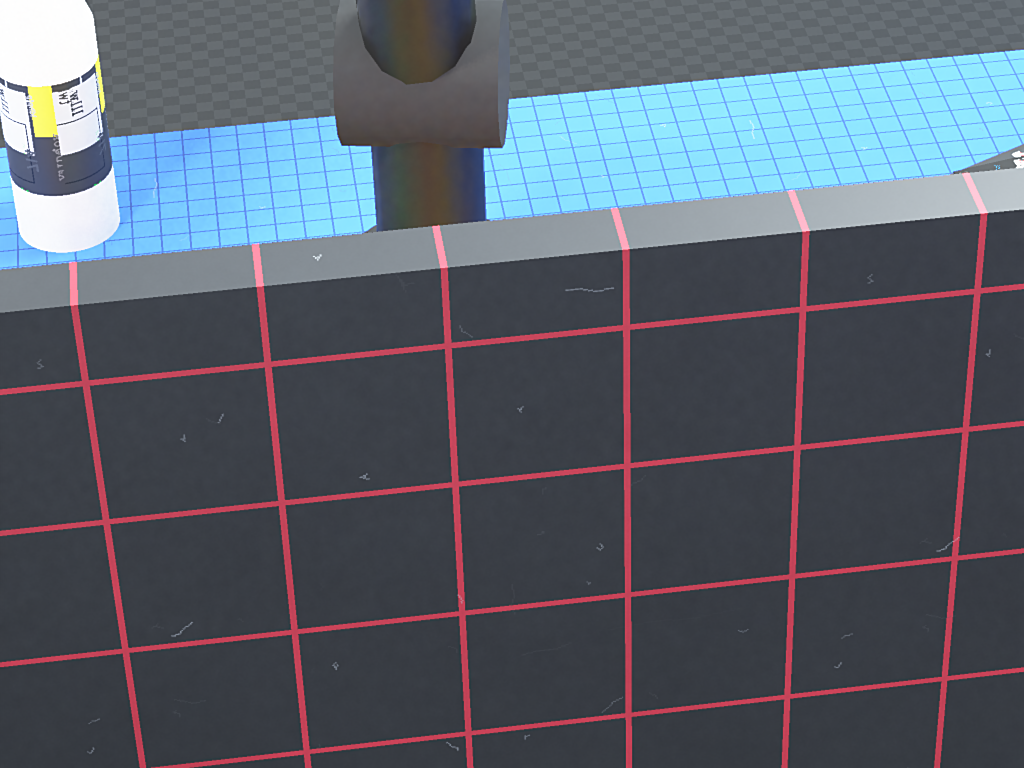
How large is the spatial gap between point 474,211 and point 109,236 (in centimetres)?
25.5

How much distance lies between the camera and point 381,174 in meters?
1.598

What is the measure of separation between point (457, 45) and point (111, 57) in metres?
2.200

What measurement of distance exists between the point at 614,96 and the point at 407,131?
320mm

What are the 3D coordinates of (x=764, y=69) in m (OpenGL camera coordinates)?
(0.309, 0.384, -3.601)

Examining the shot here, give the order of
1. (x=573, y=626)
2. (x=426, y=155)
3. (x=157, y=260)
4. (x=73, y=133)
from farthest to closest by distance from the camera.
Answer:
(x=73, y=133) > (x=426, y=155) > (x=573, y=626) > (x=157, y=260)

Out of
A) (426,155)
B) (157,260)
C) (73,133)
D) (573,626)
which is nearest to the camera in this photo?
(157,260)

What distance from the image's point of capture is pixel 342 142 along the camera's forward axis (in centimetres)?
157.7

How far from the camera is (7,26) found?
5.414 feet

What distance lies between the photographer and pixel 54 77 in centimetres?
166.3

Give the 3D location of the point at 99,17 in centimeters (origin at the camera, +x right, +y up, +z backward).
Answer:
(-52.4, 46.6, -374.4)

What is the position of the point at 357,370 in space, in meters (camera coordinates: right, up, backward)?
(-0.042, 0.004, -0.810)

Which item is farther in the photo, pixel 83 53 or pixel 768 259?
pixel 83 53

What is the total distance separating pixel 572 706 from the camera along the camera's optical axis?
0.900 meters

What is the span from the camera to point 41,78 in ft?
5.451

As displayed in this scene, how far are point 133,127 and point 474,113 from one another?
2.046m

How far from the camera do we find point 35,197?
1.714 m

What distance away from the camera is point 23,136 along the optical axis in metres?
1.689

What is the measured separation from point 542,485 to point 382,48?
2.346 ft

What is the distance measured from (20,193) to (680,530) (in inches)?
36.83

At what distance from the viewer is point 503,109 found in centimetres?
157.9

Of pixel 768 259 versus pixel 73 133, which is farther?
pixel 73 133

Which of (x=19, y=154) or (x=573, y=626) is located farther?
(x=19, y=154)
